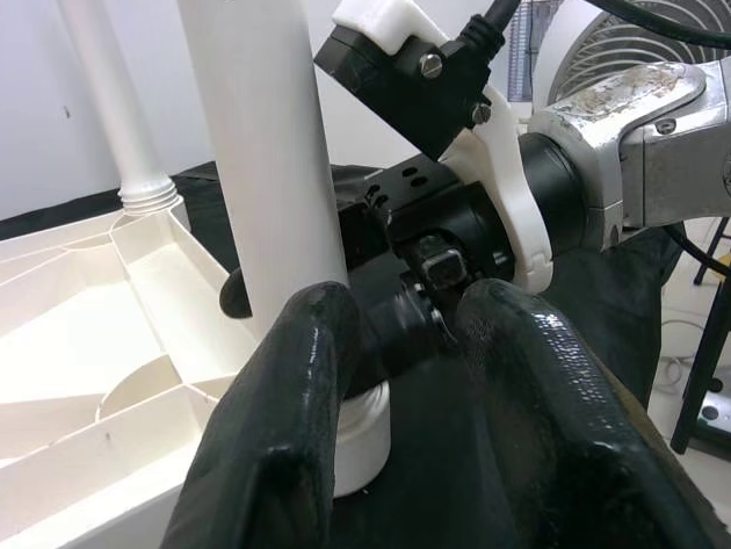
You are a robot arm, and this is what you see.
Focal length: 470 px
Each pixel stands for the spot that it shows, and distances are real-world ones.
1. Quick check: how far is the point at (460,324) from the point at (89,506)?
~17.2 centimeters
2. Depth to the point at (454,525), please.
Close to 17.8 centimeters.
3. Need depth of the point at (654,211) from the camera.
Its depth is about 17.4 centimeters.
